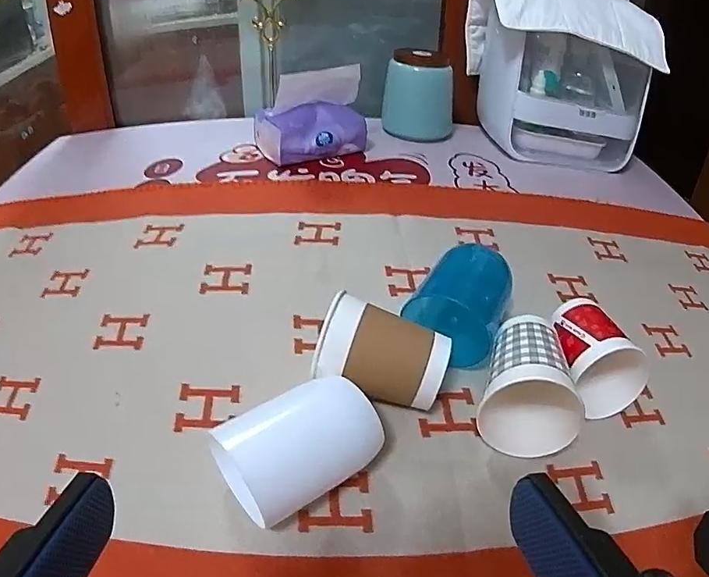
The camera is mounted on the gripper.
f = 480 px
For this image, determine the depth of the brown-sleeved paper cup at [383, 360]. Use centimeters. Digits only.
29.6
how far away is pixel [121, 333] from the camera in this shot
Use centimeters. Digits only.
37.1
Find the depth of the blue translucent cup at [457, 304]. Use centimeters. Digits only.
33.3
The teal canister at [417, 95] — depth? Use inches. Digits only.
26.4
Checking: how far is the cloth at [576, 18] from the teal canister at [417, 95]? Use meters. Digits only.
0.269
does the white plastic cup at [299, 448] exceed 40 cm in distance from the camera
no
